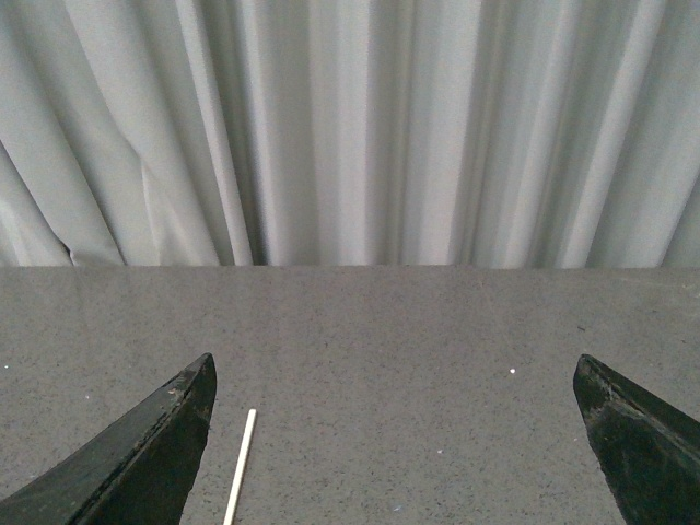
Operator: What distance is the point at (502, 385) from the camera at?
Robot: I'd estimate 0.478 meters.
Operator: Let me know the depth of the point at (208, 103).
Robot: It's roughly 0.559 meters from the lens.
Operator: How far is the point at (294, 123) to the point at (185, 457)?
Robot: approx 0.587 meters
Operator: Compare the depth of the point at (470, 237) and the point at (294, 123); which is closer to the camera?
Robot: the point at (294, 123)
Operator: Compute the depth of the point at (185, 457) in camera coordinates.
Robot: 0.084 meters or so.
Operator: does the point at (65, 284) sit further than 0.28 meters away from the lens
Return a boolean.
Robot: true
